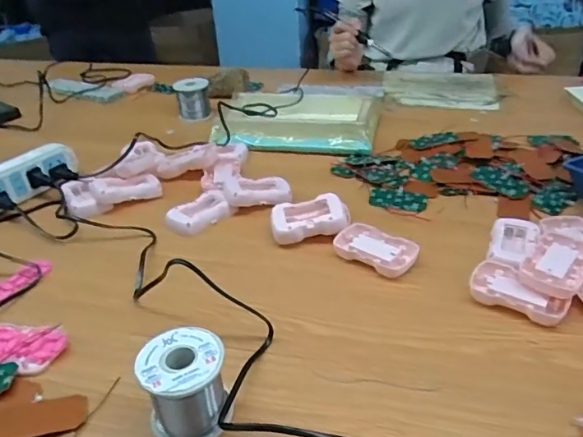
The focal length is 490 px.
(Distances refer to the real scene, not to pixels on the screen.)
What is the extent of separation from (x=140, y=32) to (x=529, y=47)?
160.8 centimetres

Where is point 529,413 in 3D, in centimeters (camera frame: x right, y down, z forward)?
(18.3, 15.0, 37.3)

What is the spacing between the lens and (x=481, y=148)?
0.72m

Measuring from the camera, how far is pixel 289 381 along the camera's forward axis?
41.4 centimetres

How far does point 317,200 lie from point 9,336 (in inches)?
13.49

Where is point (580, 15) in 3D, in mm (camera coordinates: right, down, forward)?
(1146, -806, 1915)

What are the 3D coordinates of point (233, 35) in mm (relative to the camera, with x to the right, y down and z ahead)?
(-282, -902, 2448)

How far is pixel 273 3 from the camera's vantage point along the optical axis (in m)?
2.33

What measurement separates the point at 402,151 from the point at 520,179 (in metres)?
0.18

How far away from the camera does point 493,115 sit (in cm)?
85.1

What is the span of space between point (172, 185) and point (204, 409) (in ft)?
1.28

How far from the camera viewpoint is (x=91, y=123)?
97.2 centimetres

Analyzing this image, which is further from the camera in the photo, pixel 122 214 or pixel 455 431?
pixel 122 214

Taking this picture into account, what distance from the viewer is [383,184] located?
66.7cm

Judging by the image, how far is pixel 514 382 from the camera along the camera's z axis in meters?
0.40

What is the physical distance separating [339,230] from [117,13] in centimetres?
183.1

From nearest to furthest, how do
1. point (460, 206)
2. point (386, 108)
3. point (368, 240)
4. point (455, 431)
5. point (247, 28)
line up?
point (455, 431), point (368, 240), point (460, 206), point (386, 108), point (247, 28)

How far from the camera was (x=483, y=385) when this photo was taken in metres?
0.40

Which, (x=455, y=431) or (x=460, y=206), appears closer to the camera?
(x=455, y=431)

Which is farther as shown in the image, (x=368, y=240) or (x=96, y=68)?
(x=96, y=68)

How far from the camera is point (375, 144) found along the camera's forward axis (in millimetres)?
777

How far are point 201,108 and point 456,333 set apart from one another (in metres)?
0.64

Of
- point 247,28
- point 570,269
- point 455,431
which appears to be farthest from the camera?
point 247,28
